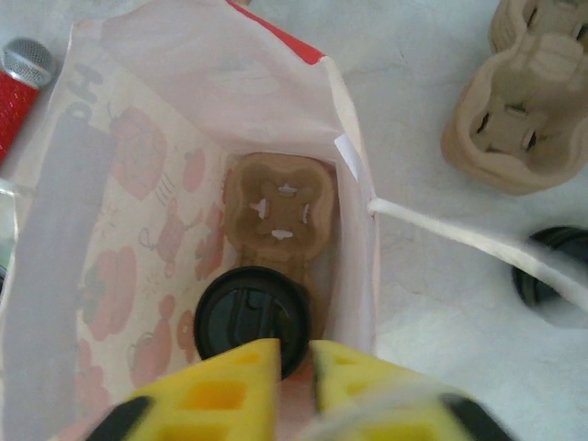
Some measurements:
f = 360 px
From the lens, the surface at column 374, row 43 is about 39.3 centimeters away.
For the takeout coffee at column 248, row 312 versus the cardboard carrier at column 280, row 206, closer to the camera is the takeout coffee.
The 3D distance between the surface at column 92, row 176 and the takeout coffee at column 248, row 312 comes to 13.8 centimeters.
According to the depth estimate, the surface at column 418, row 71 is 38.5 centimeters from the camera.
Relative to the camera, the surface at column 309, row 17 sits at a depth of 40.4 centimeters.
